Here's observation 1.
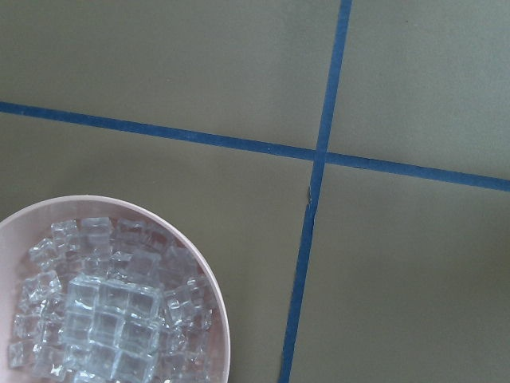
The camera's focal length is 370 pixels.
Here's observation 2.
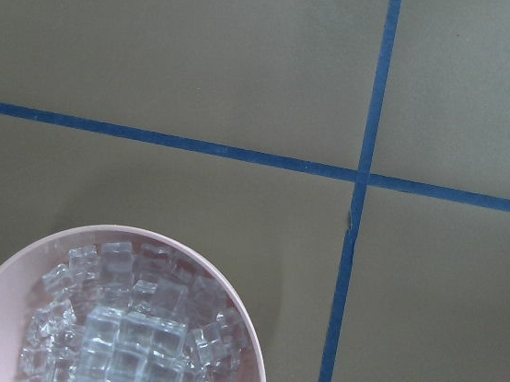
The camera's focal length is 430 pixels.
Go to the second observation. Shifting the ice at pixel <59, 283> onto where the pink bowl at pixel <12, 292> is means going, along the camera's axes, 2.4 cm left, 0.2 cm down and 1.7 cm back.
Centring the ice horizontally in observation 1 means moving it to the right.
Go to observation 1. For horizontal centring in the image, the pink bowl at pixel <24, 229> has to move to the right.
